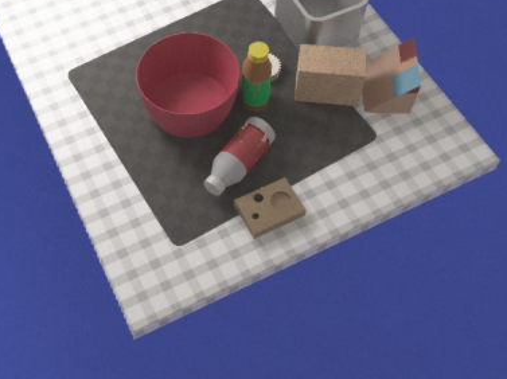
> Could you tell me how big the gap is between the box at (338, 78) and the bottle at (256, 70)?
42 mm
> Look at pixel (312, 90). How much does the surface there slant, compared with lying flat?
90 degrees
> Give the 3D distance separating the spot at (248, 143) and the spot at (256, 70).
110 mm
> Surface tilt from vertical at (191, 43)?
5 degrees
